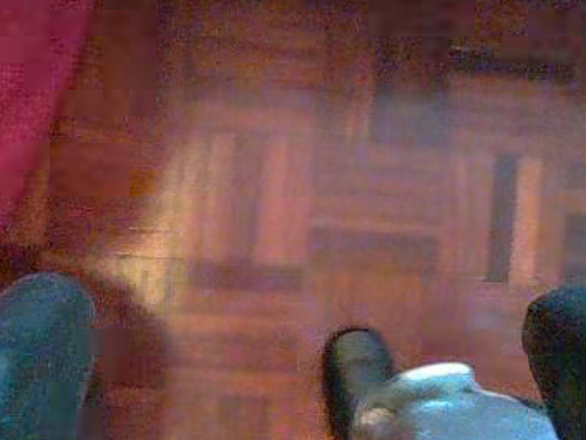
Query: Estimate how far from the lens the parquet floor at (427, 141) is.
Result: 685 mm
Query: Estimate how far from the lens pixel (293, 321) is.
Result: 655 mm
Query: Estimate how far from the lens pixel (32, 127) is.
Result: 564 mm
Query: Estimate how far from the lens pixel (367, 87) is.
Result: 688 mm
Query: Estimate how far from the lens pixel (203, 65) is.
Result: 680 mm
